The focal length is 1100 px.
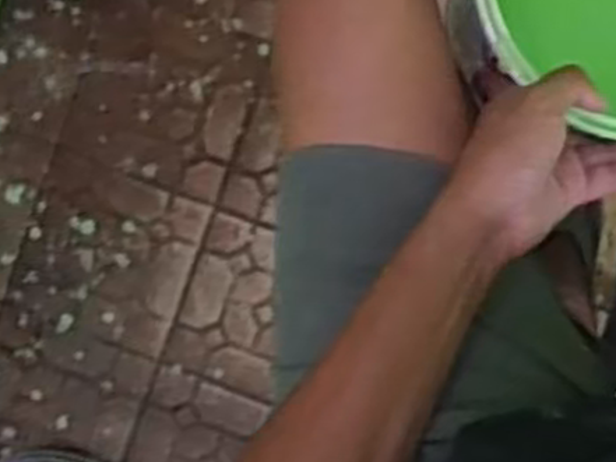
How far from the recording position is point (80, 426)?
1.41 metres

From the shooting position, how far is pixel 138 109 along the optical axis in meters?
1.36

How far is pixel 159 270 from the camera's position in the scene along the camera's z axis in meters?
1.38

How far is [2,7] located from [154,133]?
0.23m

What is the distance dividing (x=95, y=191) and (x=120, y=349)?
0.20 meters

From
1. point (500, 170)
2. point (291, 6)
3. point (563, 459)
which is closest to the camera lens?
point (563, 459)

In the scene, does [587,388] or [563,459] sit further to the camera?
[587,388]

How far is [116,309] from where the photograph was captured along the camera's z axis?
1.38 metres

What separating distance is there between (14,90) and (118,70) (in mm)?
130

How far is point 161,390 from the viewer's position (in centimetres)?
138.6

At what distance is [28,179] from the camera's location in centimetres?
139.0

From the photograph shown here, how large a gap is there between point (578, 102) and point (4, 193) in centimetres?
99.8

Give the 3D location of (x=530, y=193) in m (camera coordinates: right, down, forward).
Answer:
(0.106, -0.018, 0.516)

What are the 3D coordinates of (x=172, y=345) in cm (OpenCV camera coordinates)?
(-16.2, 14.0, 138.0)

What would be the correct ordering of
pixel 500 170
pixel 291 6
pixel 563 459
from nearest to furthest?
pixel 563 459
pixel 500 170
pixel 291 6

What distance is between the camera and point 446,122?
0.57 meters

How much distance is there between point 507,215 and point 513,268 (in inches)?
1.51

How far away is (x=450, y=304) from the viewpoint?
1.644 ft

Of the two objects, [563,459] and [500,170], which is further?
[500,170]

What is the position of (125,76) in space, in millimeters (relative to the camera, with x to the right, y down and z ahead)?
(-216, -186, 1353)

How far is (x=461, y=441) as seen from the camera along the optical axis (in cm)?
49.1

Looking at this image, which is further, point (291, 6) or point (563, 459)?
point (291, 6)

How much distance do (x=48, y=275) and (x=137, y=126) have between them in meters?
0.22
